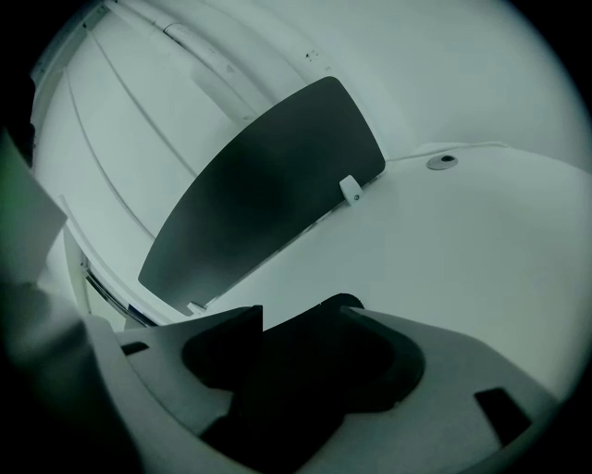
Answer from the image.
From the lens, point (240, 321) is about 69 mm away.
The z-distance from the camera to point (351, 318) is 75 mm.
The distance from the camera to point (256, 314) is 85 mm.
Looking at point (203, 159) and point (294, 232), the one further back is point (203, 159).
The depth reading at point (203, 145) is 339 mm.
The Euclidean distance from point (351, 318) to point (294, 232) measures 226 mm.
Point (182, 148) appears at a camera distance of 332 mm.
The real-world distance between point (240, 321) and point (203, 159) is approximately 480 mm.
